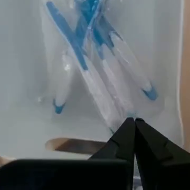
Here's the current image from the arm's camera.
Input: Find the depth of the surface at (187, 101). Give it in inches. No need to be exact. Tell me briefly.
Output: The surface at (187, 101) sits 6 inches from the camera.
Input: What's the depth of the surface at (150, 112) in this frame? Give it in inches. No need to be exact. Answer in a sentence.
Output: The image puts the surface at (150, 112) at a depth of 6 inches.
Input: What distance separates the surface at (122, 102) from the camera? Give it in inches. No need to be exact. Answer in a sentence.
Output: From the viewpoint of this photo, the surface at (122, 102) is 6 inches away.
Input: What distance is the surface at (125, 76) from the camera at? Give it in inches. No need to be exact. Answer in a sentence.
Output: From the viewpoint of this photo, the surface at (125, 76) is 6 inches away.
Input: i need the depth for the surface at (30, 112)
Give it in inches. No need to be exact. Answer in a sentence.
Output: Along the camera's viewing axis, the surface at (30, 112) is 7 inches out.
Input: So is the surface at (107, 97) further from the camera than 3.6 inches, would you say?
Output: Yep
